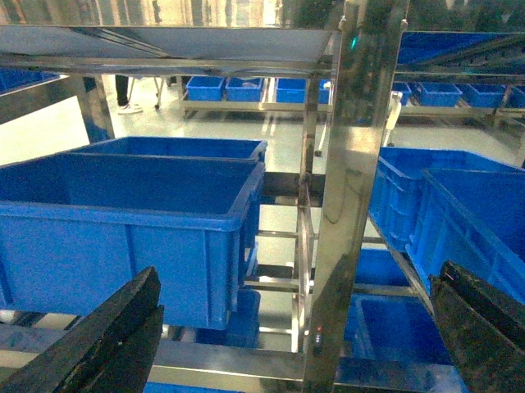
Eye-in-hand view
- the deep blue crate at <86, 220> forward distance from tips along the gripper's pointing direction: 258 mm
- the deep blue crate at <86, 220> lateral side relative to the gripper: Left
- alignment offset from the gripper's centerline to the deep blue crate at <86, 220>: 229 mm to the left; 149 mm down
